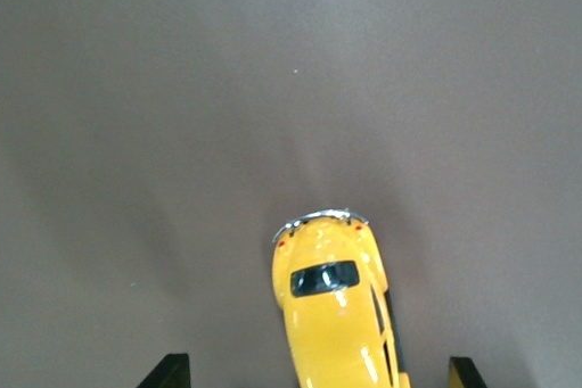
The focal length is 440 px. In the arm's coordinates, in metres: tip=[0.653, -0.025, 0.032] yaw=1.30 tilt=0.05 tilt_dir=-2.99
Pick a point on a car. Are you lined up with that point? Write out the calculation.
Car: pixel (328, 272)
Spot straight below the gripper: (325, 357)
Gap right in the picture ≈ 0.002 m
Gap up in the picture ≈ 0.034 m
Picture right, in the arm's axes = (cos(yaw), sin(yaw)) = (cos(1.30), sin(1.30)) = (0.267, 0.964)
Picture up, in the arm's axes = (-sin(yaw), cos(yaw)) = (-0.964, 0.267)
Move = gap right · picture right + gap up · picture up = 0.002 · (0.267, 0.964) + 0.034 · (-0.964, 0.267) = (-0.032, 0.011) m
New position = tip + move = (0.653, -0.025) + (-0.032, 0.011) = (0.621, -0.014) m
Distance to move = √((-0.032)² + 0.011²) = 0.034 m
Lined up (within 0.02 m)? 0.034 ≥ 0.02, so no
